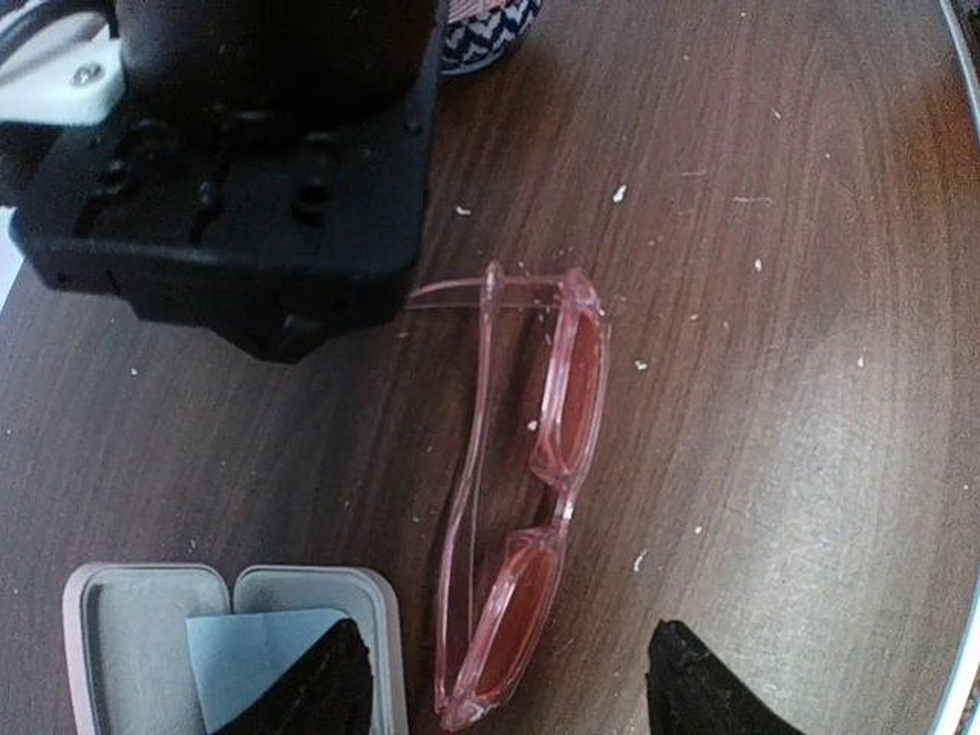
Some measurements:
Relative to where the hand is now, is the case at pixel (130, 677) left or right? Left, that's it.
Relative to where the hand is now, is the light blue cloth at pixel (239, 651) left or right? Left, that's it.
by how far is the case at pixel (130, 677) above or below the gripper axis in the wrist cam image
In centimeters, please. 5.9 centimetres down in the wrist view.
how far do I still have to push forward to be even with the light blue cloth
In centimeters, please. 4.2 centimetres along the approach axis.
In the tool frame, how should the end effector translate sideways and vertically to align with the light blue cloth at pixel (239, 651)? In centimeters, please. It's 10.3 centimetres left and 7.5 centimetres down.
